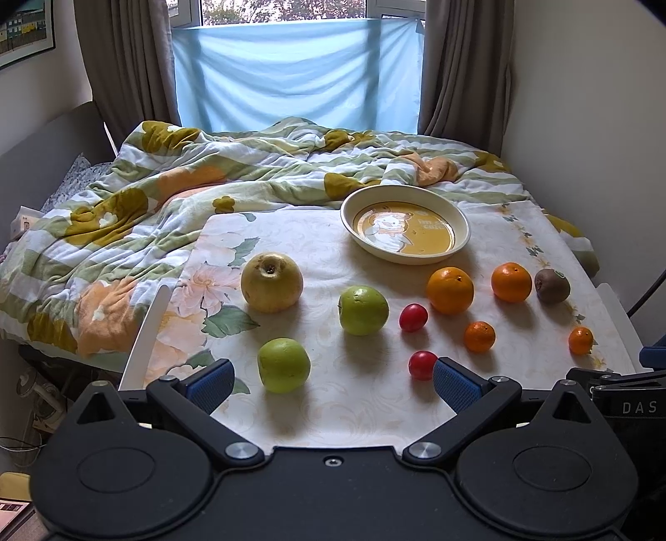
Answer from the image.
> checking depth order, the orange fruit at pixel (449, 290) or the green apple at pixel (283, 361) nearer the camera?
Closer: the green apple
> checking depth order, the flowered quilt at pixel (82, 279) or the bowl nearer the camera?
Closer: the bowl
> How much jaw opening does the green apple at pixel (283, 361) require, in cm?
Probably around 4.6 cm.
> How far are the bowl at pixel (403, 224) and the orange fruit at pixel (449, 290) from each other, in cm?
Roughly 17.6 cm in a straight line.
